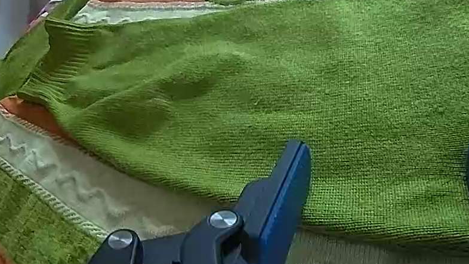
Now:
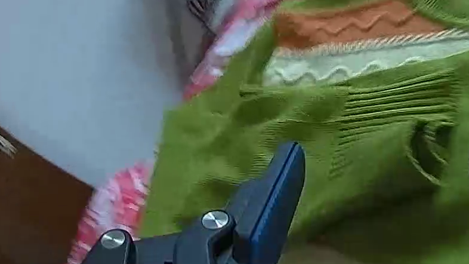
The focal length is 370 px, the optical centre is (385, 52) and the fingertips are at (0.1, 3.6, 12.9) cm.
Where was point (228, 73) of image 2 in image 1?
[51, 15]
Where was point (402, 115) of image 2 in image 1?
[142, 51]
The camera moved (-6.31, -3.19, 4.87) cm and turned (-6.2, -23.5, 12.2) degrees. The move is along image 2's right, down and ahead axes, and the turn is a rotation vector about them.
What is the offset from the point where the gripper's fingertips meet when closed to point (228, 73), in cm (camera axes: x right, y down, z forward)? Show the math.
Same point in image 1: (51, 15)
Lens distortion: too large to triangulate
Depth ≈ 29.3 cm
Right of the camera ≈ -13.3 cm
Down from the camera ≈ 1.8 cm
Offset = (right, down, depth) - fingertips = (-13.3, 1.8, 29.3) - (0.1, 3.6, 12.9) = (-13.4, -1.8, 16.4) cm
Between the fingers? no
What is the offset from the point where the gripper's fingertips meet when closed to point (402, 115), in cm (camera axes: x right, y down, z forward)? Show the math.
Same point in image 1: (142, 51)
Lens distortion: too large to triangulate
Depth ≈ 17.0 cm
Right of the camera = (x - centre x) × depth / focal length = (402 - 385) × 17.0 / 370 = 0.8 cm
Down from the camera = (y - centre y) × depth / focal length = (115 - 52) × 17.0 / 370 = 2.9 cm
Offset = (right, down, depth) - fingertips = (0.8, 2.9, 17.0) - (0.1, 3.6, 12.9) = (0.7, -0.7, 4.1) cm
Between the fingers? no
